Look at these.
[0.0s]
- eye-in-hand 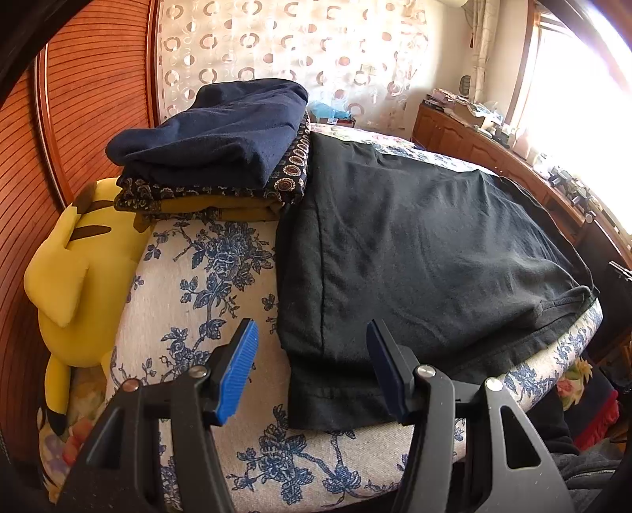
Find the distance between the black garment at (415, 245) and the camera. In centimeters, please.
About 18.0 cm
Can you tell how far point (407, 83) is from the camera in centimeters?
About 157.1 cm
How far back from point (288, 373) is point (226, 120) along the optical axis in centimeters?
About 7.0 cm
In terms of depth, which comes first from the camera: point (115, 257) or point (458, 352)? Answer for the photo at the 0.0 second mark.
Point (458, 352)
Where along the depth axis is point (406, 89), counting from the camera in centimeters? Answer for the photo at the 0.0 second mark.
About 161.6 cm
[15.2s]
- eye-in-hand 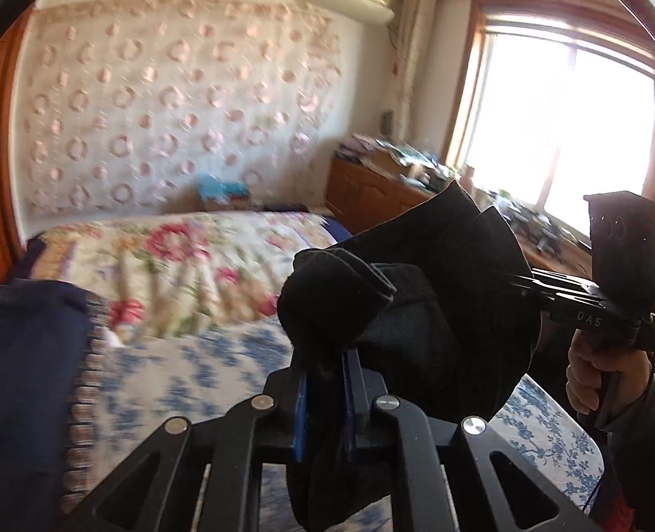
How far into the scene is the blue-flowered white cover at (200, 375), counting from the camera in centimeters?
About 25.1 cm
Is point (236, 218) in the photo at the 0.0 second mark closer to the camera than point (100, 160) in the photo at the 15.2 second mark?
Yes
